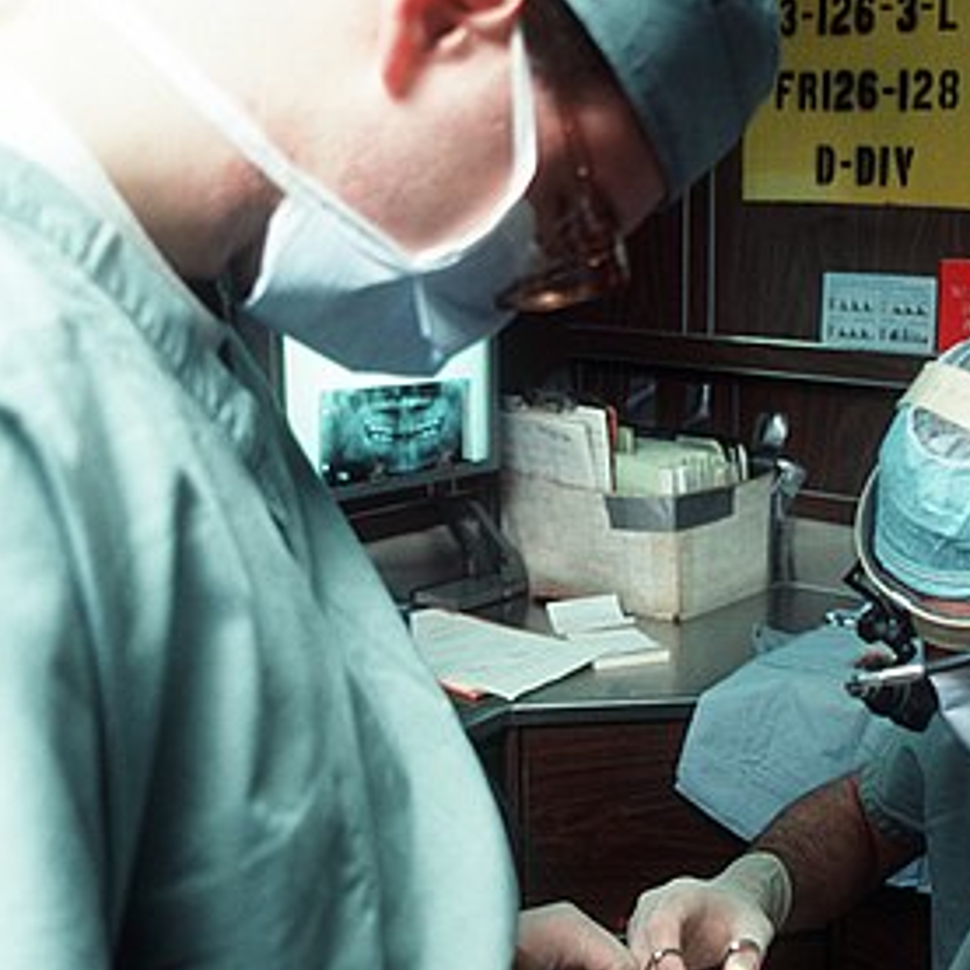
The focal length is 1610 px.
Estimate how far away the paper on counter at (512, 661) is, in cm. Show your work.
Edges: (409, 621), (590, 666)
True size ≈ 31.1 cm
Size in pixels = √((590 − 409)² + (666 − 621)²) = 187 px
Depth = focal length × true size / size in pixels = 1610 × 31.1 / 187 = 267.8 cm
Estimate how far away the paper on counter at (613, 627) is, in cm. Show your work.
Edges: (545, 605), (668, 657)
True size ≈ 23.6 cm
Size in pixels = √((668 − 545)² + (657 − 605)²) = 134 px
Depth = focal length × true size / size in pixels = 1610 × 23.6 / 134 = 283.6 cm
